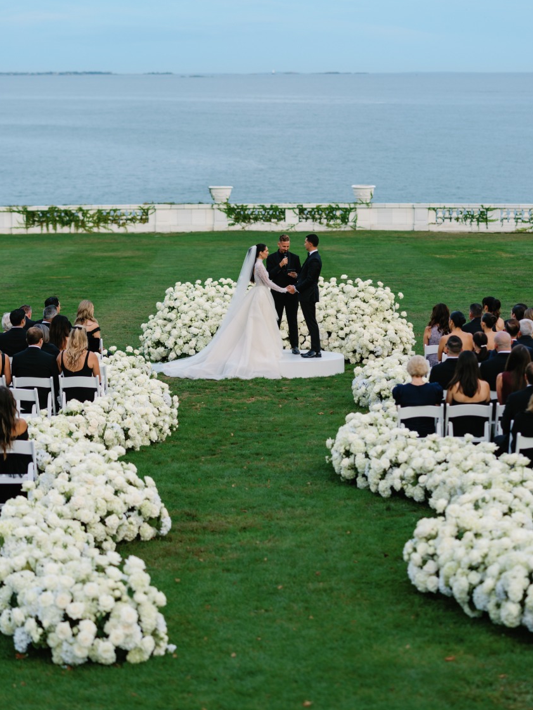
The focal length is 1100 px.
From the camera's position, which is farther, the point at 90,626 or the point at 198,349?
the point at 198,349

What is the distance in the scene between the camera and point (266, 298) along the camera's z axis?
16.7m

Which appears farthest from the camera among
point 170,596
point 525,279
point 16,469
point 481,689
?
point 525,279

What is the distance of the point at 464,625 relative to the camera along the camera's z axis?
8.12m

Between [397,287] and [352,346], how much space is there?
24.8ft

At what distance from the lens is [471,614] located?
816 cm

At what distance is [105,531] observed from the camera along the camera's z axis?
31.2 feet

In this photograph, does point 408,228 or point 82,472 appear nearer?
point 82,472

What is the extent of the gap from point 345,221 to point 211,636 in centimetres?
3039

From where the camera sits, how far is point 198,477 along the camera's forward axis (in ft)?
39.2

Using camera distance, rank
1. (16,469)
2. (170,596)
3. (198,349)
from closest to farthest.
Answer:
(170,596), (16,469), (198,349)

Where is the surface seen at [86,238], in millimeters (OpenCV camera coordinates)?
(-5989, -3880, 36336)

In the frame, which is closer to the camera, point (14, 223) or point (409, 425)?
point (409, 425)

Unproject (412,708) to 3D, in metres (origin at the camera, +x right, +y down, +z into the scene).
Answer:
(0.90, 2.18, 6.88)

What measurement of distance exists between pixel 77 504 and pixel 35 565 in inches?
47.9

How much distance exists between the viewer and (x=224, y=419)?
47.7ft

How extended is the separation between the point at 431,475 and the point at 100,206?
29099 mm

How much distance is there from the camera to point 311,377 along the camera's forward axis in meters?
17.2

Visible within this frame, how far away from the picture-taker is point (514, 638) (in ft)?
25.9

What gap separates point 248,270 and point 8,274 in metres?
13.0

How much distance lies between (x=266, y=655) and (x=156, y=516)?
246cm

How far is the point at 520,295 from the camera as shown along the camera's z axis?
24.1 m

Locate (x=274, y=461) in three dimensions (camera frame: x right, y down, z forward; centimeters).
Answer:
(9, 121, 1253)
